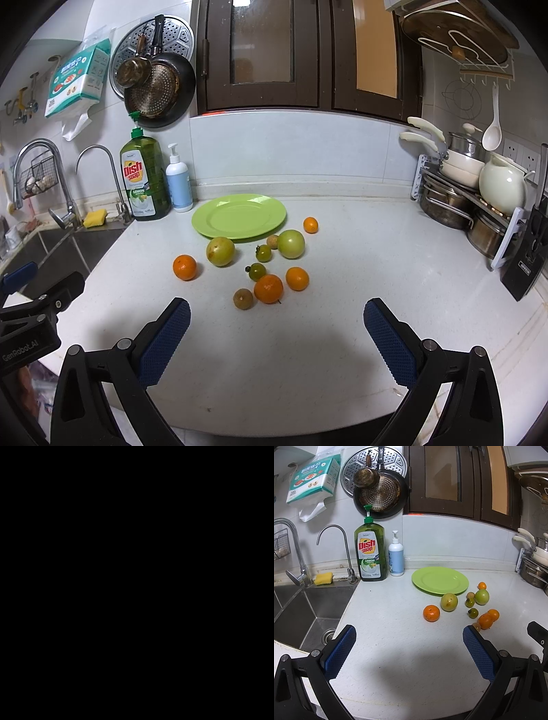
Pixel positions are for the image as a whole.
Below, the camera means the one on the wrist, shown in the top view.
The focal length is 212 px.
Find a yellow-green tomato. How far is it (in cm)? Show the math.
Position in the image: (220, 251)
Edge pixels: (210, 262), (232, 240)
Span in pixels = √((232 - 210)² + (262 - 240)²) = 31 px
Actual span ≈ 5.0 cm
Depth = focal length × actual span / span in pixels = 212 × 5.0 / 31 = 34.2 cm
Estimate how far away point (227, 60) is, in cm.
44.5
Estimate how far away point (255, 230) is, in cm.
42.7
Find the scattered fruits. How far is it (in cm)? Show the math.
Position in the image: (268, 288)
Edge pixels: (259, 300), (279, 278)
Span in pixels = √((279 - 259)² + (300 - 278)²) = 30 px
Actual span ≈ 4.0 cm
Depth = focal length × actual span / span in pixels = 212 × 4.0 / 30 = 28.3 cm
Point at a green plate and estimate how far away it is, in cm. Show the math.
Position in the image: (239, 215)
Edge pixels: (191, 223), (286, 213)
Span in pixels = √((286 - 191)² + (223 - 213)²) = 96 px
Actual span ≈ 21.7 cm
Depth = focal length × actual span / span in pixels = 212 × 21.7 / 96 = 47.9 cm
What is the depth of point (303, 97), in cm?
52.6
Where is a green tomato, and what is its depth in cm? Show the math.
Position in the image: (291, 244)
Edge pixels: (291, 229), (291, 259)
Span in pixels = 259 - 229 = 30 px
Actual span ≈ 5.1 cm
Depth = focal length × actual span / span in pixels = 212 × 5.1 / 30 = 36.0 cm
